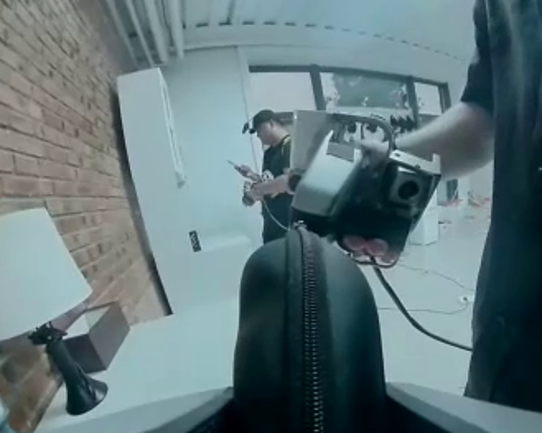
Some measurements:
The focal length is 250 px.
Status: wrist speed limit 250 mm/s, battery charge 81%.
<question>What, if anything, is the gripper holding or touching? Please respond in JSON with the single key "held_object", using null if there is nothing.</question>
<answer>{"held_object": "black zippered case"}</answer>
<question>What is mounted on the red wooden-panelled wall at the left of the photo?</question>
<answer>The wall at the left is brick rather than wooden panelling, and nothing is visibly mounted on it.</answer>
<question>What distance separates the surface at (287, 84) from the camera? Round it. Tell me briefly.</question>
<answer>3.0m.</answer>
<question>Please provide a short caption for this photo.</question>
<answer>Two people with equipment in a bright room</answer>
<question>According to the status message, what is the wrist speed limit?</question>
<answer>The wrist speed limit is 250 mm/s.</answer>
